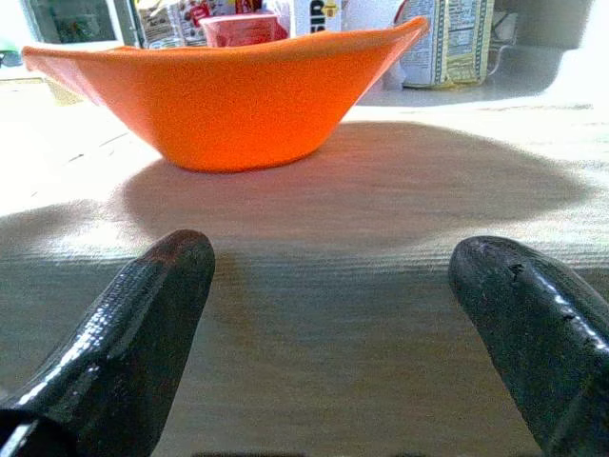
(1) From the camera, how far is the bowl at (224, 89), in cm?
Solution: 13.6 cm
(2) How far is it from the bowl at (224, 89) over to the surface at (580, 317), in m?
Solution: 0.121 m
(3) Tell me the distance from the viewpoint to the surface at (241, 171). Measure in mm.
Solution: 188 mm
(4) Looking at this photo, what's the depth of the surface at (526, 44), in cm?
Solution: 43.3 cm
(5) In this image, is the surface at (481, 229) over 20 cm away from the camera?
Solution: no
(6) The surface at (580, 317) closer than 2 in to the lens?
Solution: no
